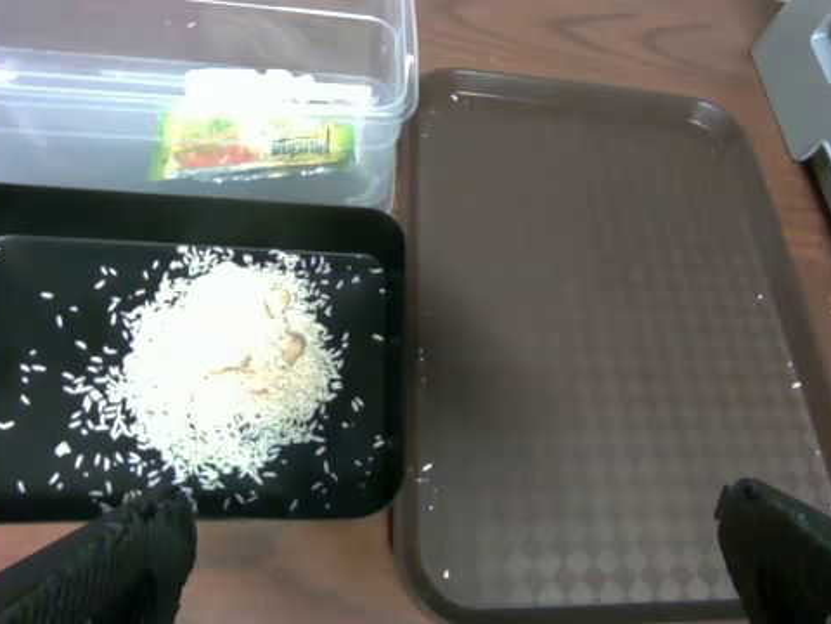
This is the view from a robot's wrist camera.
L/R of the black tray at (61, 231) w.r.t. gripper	left
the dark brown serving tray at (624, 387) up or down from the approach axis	down
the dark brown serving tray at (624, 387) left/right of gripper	right
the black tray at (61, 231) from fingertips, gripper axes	left 24.7 cm / down 3.6 cm / forward 26.8 cm
